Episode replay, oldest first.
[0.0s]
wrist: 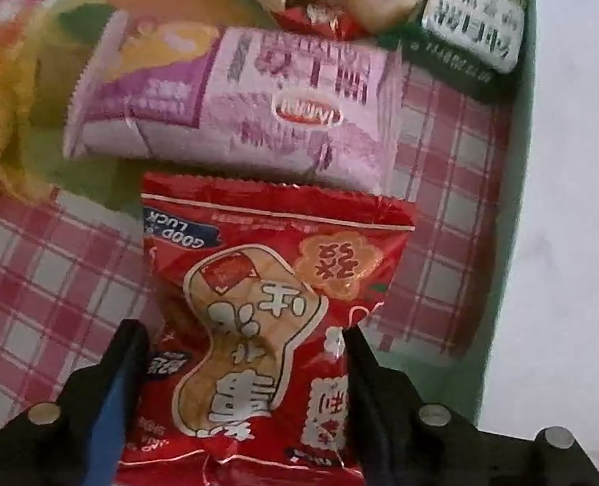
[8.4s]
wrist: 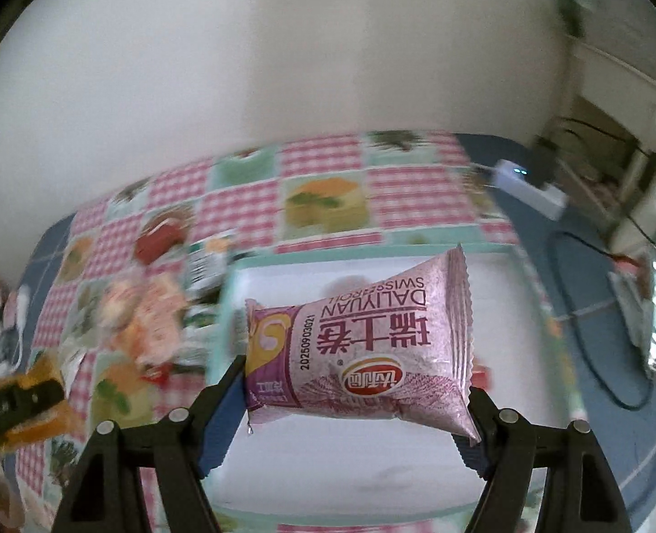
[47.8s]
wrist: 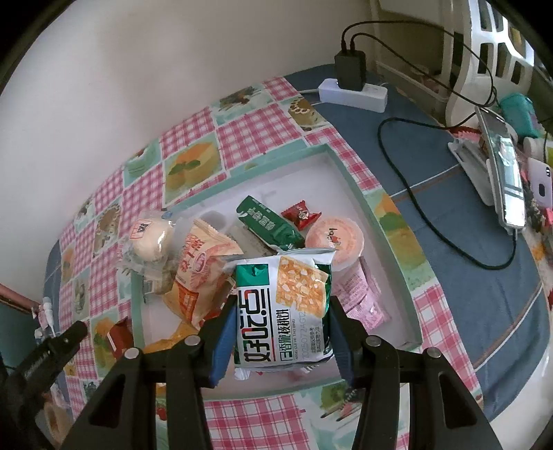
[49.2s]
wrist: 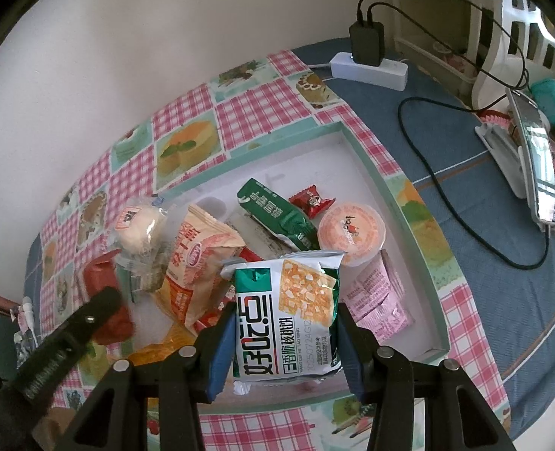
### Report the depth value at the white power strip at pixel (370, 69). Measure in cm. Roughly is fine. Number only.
26

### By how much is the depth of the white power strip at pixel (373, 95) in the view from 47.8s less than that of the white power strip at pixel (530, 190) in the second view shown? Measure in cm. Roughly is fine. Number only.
6

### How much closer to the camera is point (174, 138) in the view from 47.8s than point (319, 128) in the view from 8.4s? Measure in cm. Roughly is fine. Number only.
9

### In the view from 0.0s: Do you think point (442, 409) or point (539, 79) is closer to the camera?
point (442, 409)

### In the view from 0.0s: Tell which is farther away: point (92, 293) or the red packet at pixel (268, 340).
point (92, 293)

